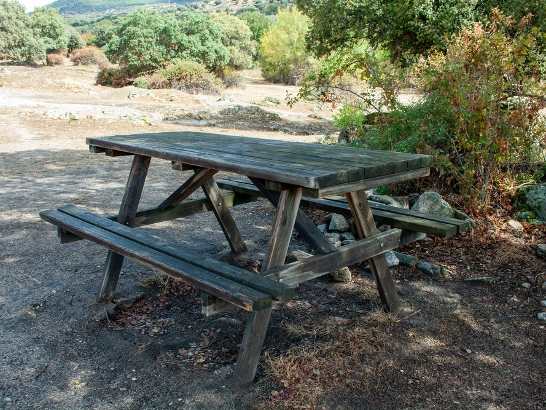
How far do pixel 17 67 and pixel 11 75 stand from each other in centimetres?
301

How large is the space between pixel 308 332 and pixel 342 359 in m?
0.34

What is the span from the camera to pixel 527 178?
4568mm

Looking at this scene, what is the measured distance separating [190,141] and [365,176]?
1.64 m

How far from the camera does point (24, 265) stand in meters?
3.73

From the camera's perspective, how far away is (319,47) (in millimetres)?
13430

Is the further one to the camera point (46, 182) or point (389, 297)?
point (46, 182)

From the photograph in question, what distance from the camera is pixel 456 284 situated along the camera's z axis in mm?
3397

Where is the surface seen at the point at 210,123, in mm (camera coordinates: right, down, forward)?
(-1826, -2362, 13161)

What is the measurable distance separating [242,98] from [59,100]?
7615mm

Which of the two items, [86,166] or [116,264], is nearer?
[116,264]

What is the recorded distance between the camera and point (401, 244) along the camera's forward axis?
2908mm

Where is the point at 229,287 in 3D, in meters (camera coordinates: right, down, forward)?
(-0.19, 0.37, 2.00)

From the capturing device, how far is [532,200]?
4.30 meters

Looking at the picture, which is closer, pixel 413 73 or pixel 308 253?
pixel 308 253

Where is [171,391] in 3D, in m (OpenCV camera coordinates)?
(-0.49, 0.91, 2.20)

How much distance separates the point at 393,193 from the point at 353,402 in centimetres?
315

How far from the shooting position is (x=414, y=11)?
10.2m

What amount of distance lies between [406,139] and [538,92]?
1.77 metres

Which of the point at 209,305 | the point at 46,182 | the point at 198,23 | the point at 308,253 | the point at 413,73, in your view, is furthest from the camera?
the point at 198,23

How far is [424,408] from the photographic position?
2.09m

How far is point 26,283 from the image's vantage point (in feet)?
11.2

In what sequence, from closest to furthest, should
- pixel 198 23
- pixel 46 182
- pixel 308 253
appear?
pixel 308 253 < pixel 46 182 < pixel 198 23
